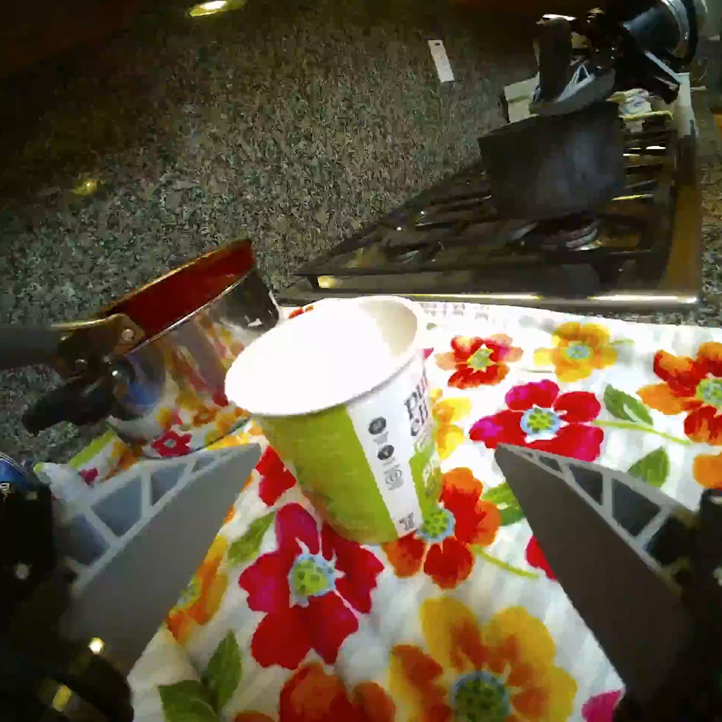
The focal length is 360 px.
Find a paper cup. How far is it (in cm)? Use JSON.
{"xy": [374, 471], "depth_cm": 13.8}
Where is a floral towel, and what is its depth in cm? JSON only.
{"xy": [448, 622], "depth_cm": 12.9}
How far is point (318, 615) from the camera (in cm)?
14.5
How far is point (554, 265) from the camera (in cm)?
29.6
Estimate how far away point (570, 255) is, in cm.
28.8
